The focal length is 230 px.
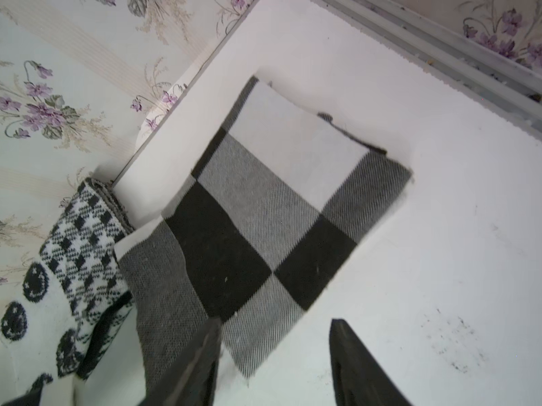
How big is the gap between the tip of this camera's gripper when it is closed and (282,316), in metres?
0.165

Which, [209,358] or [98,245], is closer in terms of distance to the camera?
[209,358]

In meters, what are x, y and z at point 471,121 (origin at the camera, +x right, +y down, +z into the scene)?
(0.189, -0.072, 0.217)

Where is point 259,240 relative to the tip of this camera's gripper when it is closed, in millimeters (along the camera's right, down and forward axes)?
(-13, -10, 167)

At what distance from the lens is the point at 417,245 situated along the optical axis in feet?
0.714

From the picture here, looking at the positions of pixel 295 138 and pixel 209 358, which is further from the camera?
pixel 295 138

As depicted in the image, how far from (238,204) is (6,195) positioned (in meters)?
0.390

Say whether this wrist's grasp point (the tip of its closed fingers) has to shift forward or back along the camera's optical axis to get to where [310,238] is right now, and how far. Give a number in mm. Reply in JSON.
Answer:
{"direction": "forward", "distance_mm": 154}

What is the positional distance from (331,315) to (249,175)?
0.174m

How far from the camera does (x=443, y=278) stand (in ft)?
0.676

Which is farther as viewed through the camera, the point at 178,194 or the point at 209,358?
the point at 178,194

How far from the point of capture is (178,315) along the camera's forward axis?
0.845 ft

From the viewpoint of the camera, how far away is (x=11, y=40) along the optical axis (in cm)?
25.8

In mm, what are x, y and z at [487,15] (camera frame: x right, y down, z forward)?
(228, -185, 241)

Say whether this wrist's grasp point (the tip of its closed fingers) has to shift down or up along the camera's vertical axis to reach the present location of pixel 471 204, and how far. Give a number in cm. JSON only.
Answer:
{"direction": "up", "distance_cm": 4.9}

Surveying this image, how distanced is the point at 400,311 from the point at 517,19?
28.7 cm

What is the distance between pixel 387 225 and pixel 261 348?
183mm

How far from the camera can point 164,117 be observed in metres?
0.386

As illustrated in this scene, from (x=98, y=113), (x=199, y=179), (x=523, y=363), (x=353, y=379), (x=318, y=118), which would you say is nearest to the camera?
(x=353, y=379)

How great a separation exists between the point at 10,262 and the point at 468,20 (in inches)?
31.75

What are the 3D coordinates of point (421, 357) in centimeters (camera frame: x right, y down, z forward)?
(13.3, 12.8, 20.4)

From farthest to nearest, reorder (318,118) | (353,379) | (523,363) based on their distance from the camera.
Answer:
1. (318,118)
2. (523,363)
3. (353,379)

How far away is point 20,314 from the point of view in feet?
1.236

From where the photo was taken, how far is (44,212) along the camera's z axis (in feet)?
1.348

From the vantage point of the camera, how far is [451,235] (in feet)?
0.686

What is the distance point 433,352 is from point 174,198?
1.118 ft

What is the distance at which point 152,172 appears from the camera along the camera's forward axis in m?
0.376
